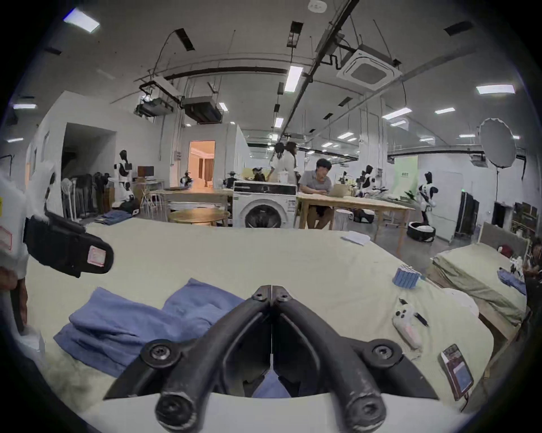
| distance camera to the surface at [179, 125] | 5.1 metres. |
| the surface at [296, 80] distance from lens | 2.9 metres. |
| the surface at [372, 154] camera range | 5.4 metres. |
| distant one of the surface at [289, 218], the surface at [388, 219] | The surface at [388, 219]. |
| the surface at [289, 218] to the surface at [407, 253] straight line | 2.2 metres. |
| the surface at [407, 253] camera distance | 2.0 metres. |
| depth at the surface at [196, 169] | 6.4 metres. |
